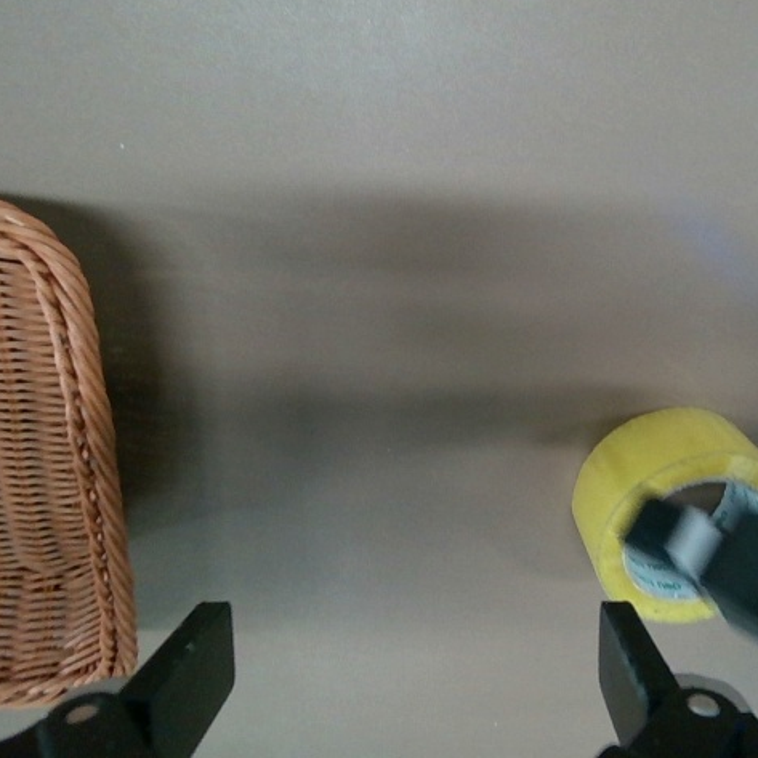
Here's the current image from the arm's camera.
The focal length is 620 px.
The answer for where the tape is vertically in the image relative to the brown basket seen at (x=37, y=604) is up.
Left/right direction to push the tape to the brown basket seen at (x=37, y=604): left.
